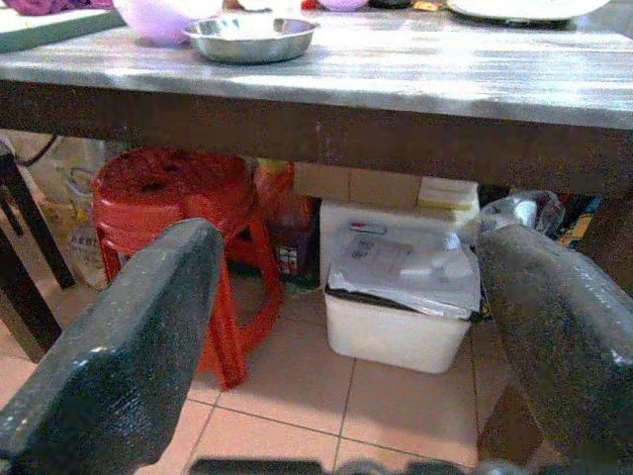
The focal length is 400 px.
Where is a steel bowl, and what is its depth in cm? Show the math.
Pixel: (282, 42)
Opposite edges: (190, 39), (311, 39)
Apparent size = 311 - 190 = 121 px
Physical size ≈ 12.9 cm
Distance = focal length * physical size / apparent size = 400 * 12.9 / 121 = 42.6 cm
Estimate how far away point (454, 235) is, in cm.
92.9
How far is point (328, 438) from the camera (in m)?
0.827
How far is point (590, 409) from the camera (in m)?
0.063
